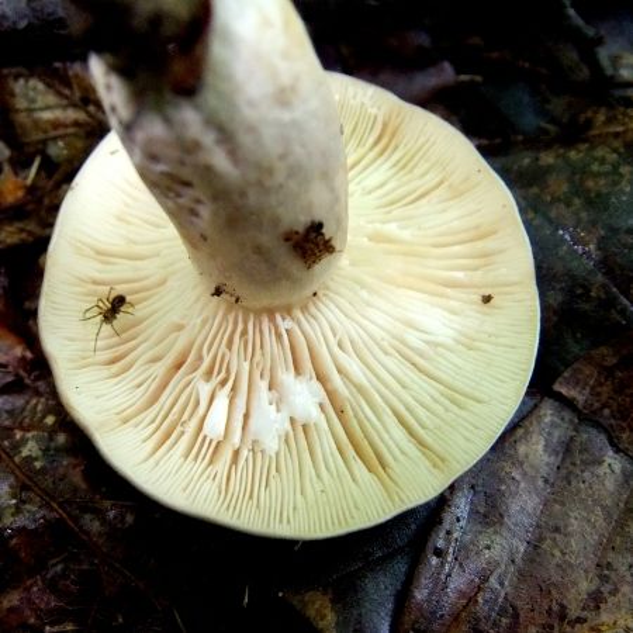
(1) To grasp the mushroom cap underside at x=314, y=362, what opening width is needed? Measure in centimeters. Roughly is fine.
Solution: 7 centimeters.
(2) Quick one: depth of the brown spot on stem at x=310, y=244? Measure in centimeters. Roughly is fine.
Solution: 15 centimeters.
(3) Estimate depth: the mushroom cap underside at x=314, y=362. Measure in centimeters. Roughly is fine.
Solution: 16 centimeters.
